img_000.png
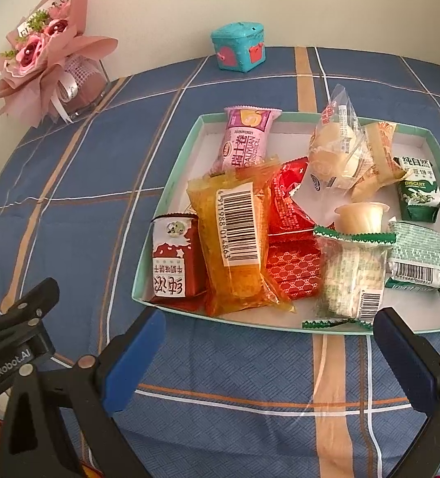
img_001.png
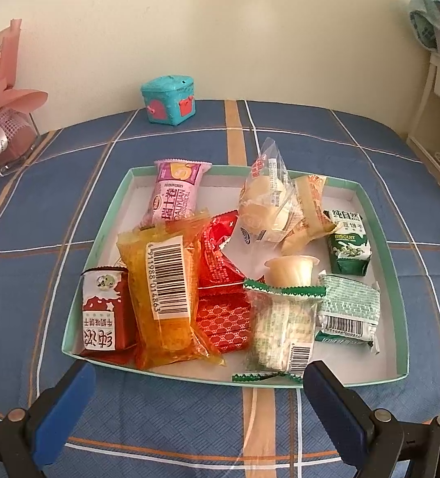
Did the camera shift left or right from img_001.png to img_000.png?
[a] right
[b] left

[b]

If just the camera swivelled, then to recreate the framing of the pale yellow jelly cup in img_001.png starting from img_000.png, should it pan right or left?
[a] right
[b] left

[a]

